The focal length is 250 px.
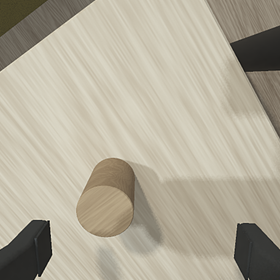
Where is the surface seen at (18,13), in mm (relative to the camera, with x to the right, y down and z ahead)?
(-381, -398, 784)

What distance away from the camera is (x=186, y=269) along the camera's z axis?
0.724ft

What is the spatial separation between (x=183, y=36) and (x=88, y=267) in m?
0.206

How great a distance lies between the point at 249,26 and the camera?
2.782 ft

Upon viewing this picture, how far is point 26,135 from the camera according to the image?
19.0 cm

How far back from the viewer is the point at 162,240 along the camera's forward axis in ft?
0.699

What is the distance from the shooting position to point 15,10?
0.760 metres

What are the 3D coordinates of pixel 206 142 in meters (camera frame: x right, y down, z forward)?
(0.051, 0.002, 0.192)

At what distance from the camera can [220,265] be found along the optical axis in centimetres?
22.0

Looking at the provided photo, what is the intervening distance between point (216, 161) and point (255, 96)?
5.6 cm

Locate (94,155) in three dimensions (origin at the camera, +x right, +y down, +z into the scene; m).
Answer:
(-0.036, 0.012, 0.194)

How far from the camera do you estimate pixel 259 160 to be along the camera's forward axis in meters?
0.196

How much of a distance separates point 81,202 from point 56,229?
0.083 m

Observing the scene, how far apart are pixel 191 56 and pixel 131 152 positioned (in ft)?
0.271

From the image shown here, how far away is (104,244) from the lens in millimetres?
214

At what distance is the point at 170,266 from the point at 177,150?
10.7 centimetres

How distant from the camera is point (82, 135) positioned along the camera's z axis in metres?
0.190
